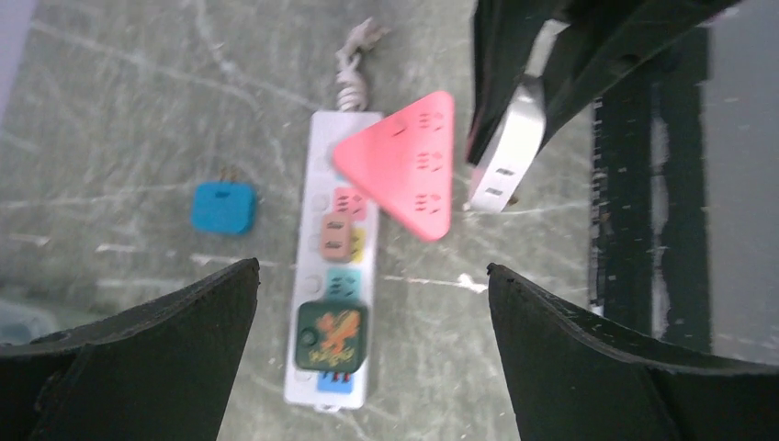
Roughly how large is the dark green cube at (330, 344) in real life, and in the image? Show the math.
Actual size ≈ 5.7 cm
Edge pixels: (328, 370), (334, 301)
Size in the image = √((334 − 328)² + (370 − 301)²) = 69 px
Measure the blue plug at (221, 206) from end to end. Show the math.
Actual size ≈ 6.9 cm
Edge pixels: (193, 203), (253, 211)
Size in the image = √((253 − 193)² + (211 − 203)²) = 61 px
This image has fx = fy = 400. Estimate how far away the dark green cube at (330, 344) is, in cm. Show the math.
Depth = focal length × actual size / size in the image = 400 × 5.7 / 69 = 33.0 cm
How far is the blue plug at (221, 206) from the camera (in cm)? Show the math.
Depth = focal length × actual size / size in the image = 400 × 6.9 / 61 = 45.2 cm
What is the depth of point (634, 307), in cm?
40.3
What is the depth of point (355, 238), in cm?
40.4
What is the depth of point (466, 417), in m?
0.397
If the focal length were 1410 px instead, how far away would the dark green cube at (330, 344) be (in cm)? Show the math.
Depth = focal length × actual size / size in the image = 1410 × 5.7 / 69 = 116.5 cm
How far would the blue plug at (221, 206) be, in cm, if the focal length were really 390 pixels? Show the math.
Depth = focal length × actual size / size in the image = 390 × 6.9 / 61 = 44.1 cm
